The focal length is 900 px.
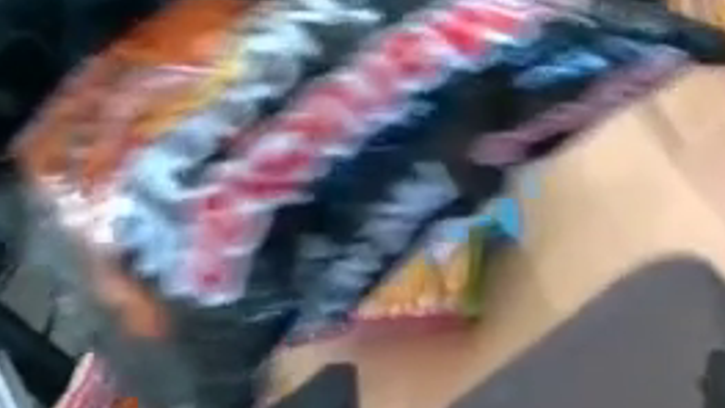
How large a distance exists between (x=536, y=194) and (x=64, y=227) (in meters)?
0.387

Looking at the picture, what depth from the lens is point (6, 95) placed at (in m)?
0.257

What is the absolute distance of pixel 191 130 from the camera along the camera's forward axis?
17.8 centimetres

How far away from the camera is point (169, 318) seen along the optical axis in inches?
6.62

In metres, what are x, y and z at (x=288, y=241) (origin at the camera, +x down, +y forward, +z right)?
(0.007, 0.165, -0.013)

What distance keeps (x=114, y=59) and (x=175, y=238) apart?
7.3 centimetres

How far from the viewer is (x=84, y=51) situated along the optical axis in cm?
25.9

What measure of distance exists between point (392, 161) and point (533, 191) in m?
0.395

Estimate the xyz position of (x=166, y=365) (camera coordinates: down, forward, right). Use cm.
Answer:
(3.0, 17.1, -3.6)

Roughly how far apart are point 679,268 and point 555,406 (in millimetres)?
70

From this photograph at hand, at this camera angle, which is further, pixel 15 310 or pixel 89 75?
pixel 15 310

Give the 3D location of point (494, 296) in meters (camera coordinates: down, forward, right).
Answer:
(0.052, 0.495, 0.074)

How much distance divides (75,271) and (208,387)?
1.56 inches

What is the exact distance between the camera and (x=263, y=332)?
0.168m

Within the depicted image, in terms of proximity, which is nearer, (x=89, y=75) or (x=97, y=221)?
(x=97, y=221)

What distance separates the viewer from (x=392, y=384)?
501mm

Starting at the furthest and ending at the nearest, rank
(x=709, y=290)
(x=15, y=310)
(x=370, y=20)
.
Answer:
(x=15, y=310), (x=709, y=290), (x=370, y=20)

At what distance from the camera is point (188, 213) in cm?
16.9

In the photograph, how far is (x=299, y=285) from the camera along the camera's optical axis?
168mm

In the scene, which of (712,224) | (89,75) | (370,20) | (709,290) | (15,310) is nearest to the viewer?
(370,20)

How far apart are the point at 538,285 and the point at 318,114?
333 millimetres

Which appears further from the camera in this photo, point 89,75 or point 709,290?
point 709,290

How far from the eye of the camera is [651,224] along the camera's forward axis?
0.450m
